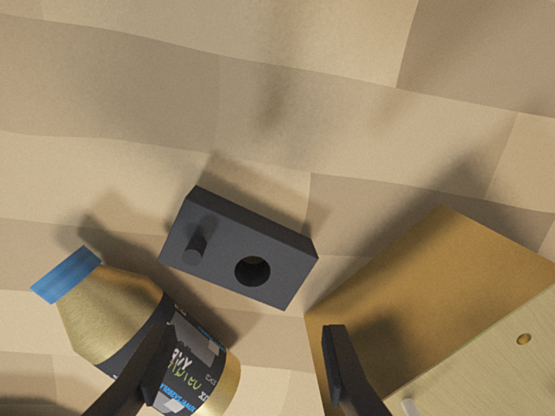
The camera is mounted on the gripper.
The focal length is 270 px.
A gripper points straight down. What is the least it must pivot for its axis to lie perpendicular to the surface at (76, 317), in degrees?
25°

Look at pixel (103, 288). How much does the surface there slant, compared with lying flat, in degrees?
64°

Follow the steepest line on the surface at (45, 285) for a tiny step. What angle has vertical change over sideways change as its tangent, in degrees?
6°

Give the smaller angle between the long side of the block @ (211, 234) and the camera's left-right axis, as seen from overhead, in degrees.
28°

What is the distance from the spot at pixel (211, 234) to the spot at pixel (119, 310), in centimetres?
6cm

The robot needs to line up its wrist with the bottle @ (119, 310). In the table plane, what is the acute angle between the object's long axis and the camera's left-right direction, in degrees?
54°

